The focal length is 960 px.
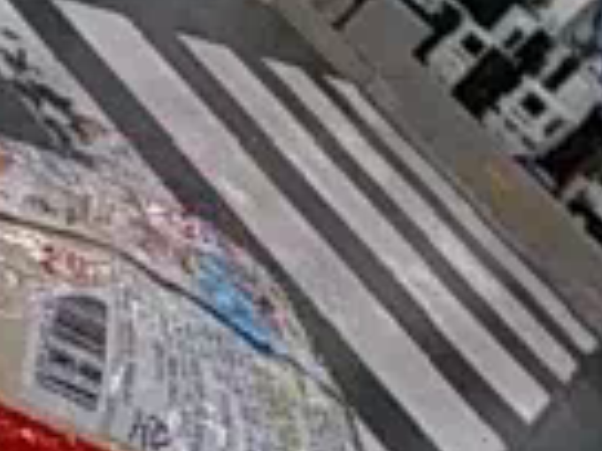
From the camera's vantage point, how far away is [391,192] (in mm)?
5020

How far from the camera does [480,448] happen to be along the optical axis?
3274 mm

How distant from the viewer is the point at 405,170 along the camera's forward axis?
5684 millimetres

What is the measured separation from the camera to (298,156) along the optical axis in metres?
4.305

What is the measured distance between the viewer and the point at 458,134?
751.3 cm

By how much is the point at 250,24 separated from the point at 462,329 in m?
2.387

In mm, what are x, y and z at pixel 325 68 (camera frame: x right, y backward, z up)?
(115, -6289, 973)

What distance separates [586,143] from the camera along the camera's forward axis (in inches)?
392.28

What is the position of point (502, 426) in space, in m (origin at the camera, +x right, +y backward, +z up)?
(0.697, -3.583, -0.727)

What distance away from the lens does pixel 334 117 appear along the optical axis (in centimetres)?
540.0

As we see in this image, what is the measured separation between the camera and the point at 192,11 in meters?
4.851

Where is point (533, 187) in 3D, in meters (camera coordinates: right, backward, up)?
(1.605, -7.403, 0.247)

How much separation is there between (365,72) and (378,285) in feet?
10.306

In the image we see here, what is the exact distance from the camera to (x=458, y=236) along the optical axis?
5.380m

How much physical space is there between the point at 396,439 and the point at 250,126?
1.732m
